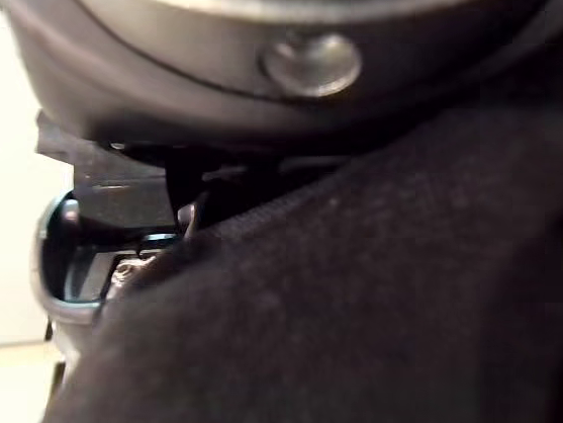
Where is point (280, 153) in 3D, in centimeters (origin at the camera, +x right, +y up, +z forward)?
(0.0, 1.2, 6.4)

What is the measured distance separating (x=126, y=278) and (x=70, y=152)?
0.105ft

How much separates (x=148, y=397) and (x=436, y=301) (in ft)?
0.154

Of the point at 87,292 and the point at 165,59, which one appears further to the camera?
the point at 87,292

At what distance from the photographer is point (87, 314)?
0.072 metres

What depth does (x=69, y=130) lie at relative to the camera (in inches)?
2.65

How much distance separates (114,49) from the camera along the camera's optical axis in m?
0.048

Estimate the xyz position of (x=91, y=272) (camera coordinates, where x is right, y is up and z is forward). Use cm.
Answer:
(-4.8, -1.6, 7.9)

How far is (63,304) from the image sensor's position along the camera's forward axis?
75 millimetres

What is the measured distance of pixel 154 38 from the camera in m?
0.047

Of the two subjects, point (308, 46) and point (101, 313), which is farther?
point (101, 313)

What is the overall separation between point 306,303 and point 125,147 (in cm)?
5.2

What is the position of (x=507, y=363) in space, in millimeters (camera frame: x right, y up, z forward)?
(33, -22, 42)

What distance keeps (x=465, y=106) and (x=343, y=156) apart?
2.3 centimetres

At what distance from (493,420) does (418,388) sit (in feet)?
0.034

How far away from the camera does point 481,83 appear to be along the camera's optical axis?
52 mm

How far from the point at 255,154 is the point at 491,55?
46 millimetres

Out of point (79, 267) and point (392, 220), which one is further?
point (79, 267)

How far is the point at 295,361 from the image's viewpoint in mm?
45

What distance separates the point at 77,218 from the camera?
0.078 meters

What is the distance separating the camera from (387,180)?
0.057m
